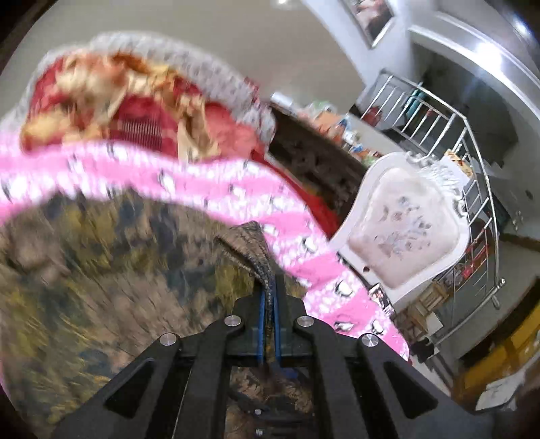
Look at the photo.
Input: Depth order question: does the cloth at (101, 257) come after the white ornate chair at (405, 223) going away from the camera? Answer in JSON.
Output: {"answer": false}
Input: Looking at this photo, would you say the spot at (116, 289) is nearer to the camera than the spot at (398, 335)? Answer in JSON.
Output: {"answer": true}
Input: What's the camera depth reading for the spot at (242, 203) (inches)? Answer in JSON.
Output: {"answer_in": 18.6}
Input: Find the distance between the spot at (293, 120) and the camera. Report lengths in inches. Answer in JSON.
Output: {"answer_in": 48.6}
